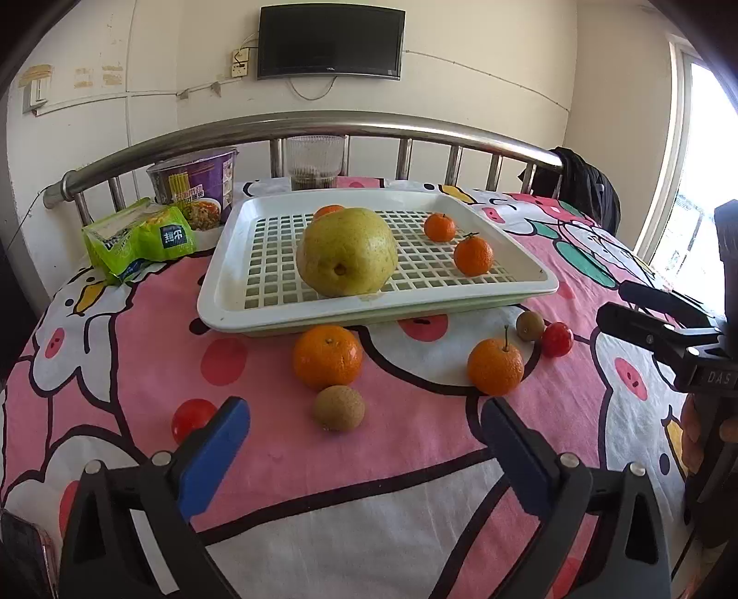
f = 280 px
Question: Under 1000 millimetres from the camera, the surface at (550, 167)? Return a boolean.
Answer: true

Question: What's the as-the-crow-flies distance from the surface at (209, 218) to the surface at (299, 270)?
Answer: 229 millimetres

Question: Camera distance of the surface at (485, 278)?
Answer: 264 millimetres

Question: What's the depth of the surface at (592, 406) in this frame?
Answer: 165 millimetres

